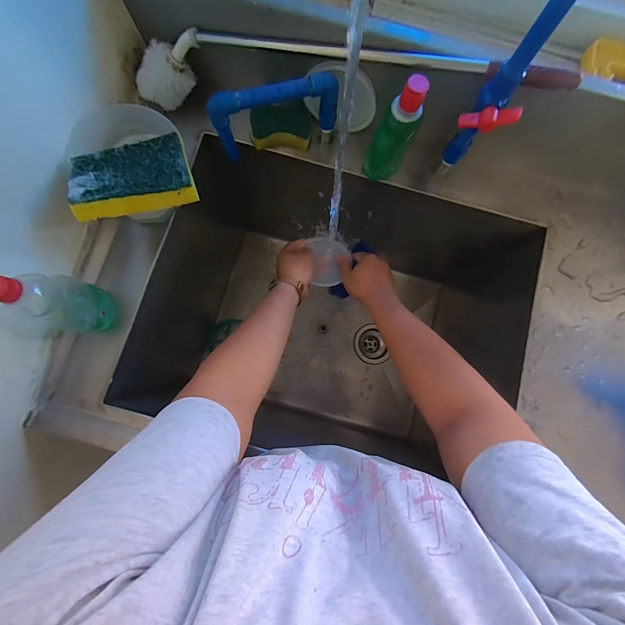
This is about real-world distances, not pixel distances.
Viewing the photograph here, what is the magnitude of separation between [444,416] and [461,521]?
0.428 ft

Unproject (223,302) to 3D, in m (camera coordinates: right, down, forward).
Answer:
(-0.252, -0.029, 0.839)

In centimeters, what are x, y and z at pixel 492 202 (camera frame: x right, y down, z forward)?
(31.8, -19.5, 52.1)

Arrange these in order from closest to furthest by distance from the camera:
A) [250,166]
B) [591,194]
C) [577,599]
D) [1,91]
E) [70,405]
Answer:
[577,599] → [1,91] → [70,405] → [591,194] → [250,166]

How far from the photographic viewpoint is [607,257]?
0.498 m

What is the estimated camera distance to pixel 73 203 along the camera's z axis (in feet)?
1.156

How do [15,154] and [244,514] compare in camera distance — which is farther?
[15,154]

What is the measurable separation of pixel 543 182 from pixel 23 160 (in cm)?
74.4

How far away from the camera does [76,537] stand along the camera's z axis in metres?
0.151

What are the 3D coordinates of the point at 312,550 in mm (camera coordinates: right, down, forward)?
(0, 155, 193)

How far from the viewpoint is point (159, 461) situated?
8.11 inches

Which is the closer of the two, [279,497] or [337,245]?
[279,497]

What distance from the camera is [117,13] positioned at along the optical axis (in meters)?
0.429

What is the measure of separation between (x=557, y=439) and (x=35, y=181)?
809mm

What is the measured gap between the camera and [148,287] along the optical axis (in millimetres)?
468

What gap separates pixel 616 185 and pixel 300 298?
543 millimetres

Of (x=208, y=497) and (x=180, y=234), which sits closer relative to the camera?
(x=208, y=497)

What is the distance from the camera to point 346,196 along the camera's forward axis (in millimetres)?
567

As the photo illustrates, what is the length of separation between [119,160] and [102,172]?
27 mm

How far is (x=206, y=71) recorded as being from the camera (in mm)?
479

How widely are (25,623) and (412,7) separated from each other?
65.2cm

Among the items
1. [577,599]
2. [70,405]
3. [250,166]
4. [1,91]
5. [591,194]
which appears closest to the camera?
[577,599]

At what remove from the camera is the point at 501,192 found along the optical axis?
516 millimetres
